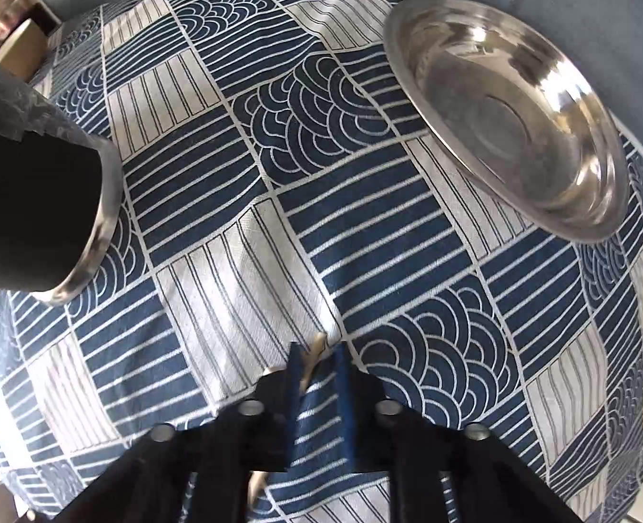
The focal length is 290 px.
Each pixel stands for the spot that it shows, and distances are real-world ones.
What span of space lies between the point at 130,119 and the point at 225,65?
71 millimetres

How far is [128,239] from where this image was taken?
13.5 centimetres

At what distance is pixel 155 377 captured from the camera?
12.4 centimetres

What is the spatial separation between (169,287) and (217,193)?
5.2 centimetres

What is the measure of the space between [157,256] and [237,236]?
1.76 inches

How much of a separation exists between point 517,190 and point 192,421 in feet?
0.71

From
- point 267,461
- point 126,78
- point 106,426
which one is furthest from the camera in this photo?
point 126,78

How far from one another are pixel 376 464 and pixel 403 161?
0.13 m

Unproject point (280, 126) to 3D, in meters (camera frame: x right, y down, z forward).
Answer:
(-0.021, -0.071, 0.143)

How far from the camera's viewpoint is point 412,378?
12.5 cm

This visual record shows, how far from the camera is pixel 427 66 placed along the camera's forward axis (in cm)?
13.6

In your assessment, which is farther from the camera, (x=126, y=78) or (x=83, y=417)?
(x=126, y=78)

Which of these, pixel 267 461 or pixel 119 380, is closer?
pixel 267 461

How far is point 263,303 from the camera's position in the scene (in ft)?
0.43

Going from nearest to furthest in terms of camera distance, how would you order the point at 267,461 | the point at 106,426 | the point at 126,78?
the point at 267,461, the point at 106,426, the point at 126,78

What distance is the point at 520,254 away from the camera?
134 millimetres

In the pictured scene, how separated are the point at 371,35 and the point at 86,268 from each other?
231mm

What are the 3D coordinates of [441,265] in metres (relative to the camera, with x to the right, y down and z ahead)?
(0.058, 0.001, 0.133)

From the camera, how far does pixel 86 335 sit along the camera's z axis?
12.7 centimetres

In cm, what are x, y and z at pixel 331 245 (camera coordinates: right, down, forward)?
(0.4, -0.7, 13.4)

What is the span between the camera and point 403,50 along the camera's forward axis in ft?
0.37

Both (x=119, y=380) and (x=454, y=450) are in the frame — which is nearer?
(x=454, y=450)

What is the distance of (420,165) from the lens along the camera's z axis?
0.460 ft
